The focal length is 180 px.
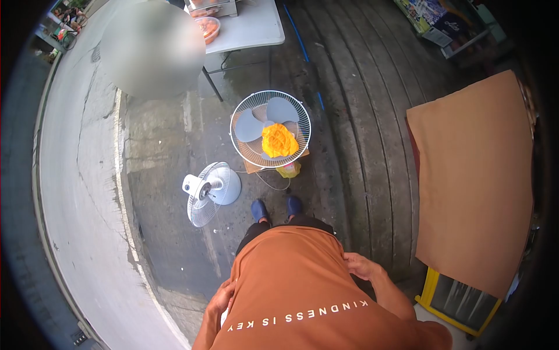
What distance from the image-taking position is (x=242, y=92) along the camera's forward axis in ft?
4.836

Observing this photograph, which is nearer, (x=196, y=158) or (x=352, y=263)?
(x=352, y=263)

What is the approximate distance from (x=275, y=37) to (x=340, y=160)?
40.43 inches

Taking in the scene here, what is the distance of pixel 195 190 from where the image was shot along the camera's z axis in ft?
3.110

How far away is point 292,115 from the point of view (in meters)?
0.947

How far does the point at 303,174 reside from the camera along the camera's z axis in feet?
4.707

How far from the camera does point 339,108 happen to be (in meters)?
1.353

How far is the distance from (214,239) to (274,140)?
40.23 inches

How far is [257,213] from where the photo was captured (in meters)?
1.347

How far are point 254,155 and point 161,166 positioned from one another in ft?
3.643

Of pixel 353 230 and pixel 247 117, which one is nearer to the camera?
pixel 247 117

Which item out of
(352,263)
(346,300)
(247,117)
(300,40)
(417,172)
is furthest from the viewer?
(300,40)

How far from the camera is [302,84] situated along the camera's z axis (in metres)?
1.431

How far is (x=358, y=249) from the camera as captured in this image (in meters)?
1.336

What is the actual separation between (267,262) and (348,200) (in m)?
1.192

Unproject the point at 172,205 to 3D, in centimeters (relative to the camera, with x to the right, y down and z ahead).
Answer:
(-91.9, 30.5, 145.8)

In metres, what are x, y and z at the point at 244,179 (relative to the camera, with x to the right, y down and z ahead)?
(-0.218, 0.052, 1.426)

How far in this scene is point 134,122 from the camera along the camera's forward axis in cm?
154.1

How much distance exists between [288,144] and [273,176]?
52.8 cm

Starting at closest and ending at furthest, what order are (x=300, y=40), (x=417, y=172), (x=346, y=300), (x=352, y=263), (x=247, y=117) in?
(x=346, y=300), (x=352, y=263), (x=247, y=117), (x=417, y=172), (x=300, y=40)

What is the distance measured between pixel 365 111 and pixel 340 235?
1.072 meters

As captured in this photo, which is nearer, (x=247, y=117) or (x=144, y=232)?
(x=247, y=117)

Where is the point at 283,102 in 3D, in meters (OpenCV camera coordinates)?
(0.064, -0.387, 0.935)
